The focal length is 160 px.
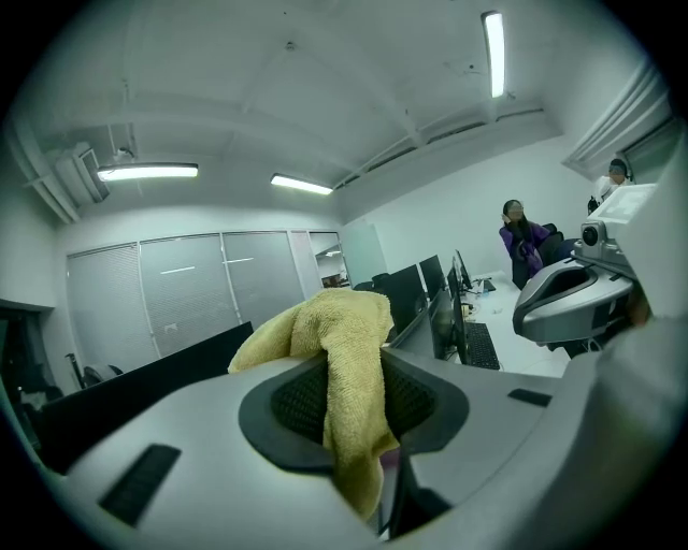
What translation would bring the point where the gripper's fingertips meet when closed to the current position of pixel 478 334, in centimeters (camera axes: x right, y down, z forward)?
(72.1, 29.7, 59.7)

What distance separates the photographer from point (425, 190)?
9.406 feet

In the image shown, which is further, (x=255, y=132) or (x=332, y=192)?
(x=332, y=192)

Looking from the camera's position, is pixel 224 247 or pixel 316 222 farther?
pixel 316 222

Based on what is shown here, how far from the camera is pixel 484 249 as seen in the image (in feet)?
7.80

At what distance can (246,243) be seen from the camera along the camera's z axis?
2.32 meters

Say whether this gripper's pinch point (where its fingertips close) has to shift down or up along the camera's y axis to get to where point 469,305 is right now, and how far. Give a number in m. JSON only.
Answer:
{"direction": "down", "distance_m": 0.222}

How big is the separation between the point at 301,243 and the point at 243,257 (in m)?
1.17

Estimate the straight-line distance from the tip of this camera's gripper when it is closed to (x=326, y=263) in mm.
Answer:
3437

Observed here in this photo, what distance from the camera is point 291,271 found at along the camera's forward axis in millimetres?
2838

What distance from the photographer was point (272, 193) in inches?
109.77

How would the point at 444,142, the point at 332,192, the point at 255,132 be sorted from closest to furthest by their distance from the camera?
the point at 255,132
the point at 444,142
the point at 332,192

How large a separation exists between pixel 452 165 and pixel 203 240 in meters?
4.39

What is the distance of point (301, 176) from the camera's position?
326.3cm

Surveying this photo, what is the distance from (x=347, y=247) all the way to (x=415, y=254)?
63.12 inches

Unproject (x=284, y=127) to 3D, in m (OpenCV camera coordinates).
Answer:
(-0.918, -2.156, 1.867)

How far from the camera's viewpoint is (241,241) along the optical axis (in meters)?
2.26

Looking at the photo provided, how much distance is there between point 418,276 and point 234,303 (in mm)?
2334

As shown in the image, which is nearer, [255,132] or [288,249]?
[255,132]

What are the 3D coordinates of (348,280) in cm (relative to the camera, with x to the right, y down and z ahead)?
(7.7, 24.8, 396.3)

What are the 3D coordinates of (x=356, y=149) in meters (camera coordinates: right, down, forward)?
(0.215, -2.447, 2.822)

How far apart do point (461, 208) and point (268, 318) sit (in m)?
3.85

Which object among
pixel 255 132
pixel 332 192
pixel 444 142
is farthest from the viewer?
pixel 332 192

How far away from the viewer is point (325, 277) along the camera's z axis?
3420 millimetres

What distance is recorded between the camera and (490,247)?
230.3 centimetres

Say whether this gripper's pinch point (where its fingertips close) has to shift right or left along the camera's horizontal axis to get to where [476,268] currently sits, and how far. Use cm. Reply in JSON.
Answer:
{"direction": "right", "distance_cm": 239.2}

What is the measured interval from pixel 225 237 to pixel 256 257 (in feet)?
1.86
